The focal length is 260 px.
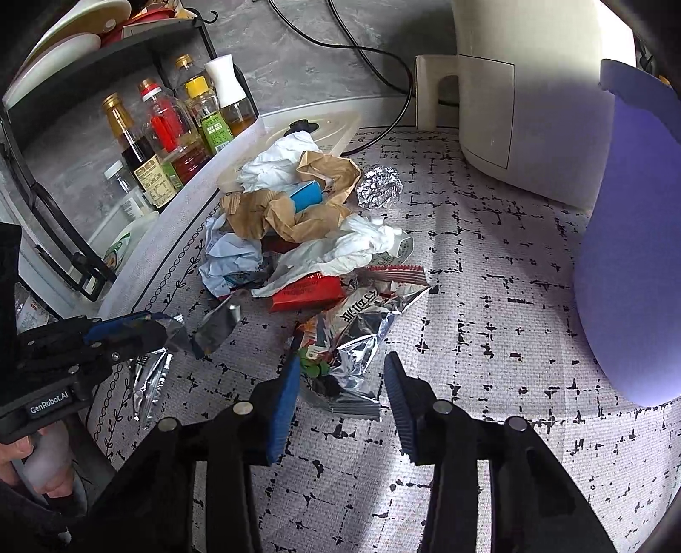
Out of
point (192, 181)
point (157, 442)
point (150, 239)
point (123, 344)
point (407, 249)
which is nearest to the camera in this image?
point (157, 442)

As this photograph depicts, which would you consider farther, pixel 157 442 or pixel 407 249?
pixel 407 249

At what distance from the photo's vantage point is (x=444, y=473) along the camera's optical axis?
4.9cm

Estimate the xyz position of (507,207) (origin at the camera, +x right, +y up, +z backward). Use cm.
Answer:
(15.9, 8.1, -20.4)

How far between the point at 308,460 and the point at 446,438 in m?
0.094

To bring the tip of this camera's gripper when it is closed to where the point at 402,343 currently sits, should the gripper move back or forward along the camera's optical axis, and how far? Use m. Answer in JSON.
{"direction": "forward", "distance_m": 0.023}

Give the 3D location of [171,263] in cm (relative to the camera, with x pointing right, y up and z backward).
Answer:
(-20.3, 3.3, -26.5)

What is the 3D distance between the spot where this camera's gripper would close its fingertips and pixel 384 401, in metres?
0.033

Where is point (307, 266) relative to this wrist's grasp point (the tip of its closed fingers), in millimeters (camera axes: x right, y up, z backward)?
(-19, 50, -11)

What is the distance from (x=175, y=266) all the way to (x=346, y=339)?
24.2 cm

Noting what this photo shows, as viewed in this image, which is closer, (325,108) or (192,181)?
(192,181)

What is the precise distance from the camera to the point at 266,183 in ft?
0.826

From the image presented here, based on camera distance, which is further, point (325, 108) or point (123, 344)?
point (325, 108)

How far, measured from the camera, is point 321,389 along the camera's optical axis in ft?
0.393

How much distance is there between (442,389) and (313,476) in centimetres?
8.6

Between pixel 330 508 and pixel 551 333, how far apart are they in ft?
0.563

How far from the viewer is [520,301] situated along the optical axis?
0.150m

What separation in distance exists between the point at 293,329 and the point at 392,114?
1.256 ft

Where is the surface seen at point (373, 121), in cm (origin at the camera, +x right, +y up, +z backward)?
(5.6, 28.7, -37.0)

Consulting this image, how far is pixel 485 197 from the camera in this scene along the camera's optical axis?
0.717ft

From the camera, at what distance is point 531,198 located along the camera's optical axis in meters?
0.205

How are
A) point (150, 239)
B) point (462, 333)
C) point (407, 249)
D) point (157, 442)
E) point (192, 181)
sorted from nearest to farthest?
point (157, 442) < point (462, 333) < point (407, 249) < point (150, 239) < point (192, 181)

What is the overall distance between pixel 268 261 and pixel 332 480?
0.504 ft

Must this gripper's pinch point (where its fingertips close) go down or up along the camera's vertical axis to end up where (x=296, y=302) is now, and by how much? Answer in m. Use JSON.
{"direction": "up", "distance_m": 0.030}

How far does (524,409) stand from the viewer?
0.361ft

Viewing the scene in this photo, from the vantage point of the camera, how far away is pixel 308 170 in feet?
0.698

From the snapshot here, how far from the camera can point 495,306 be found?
0.153 m
